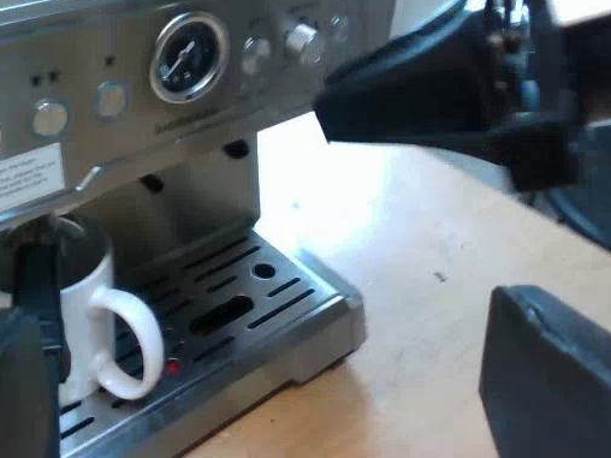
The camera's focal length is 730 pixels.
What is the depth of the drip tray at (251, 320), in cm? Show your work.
Real size ≈ 13.0 cm
Edges: (148, 266), (234, 416)
Apparent size = √((234 - 148)² + (416 - 266)²) = 173 px
Depth = focal length × real size / apparent size = 730 × 13.0 / 173 = 54.9 cm
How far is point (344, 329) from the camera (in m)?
0.538
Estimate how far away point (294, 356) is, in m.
0.510
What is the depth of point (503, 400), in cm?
11.4
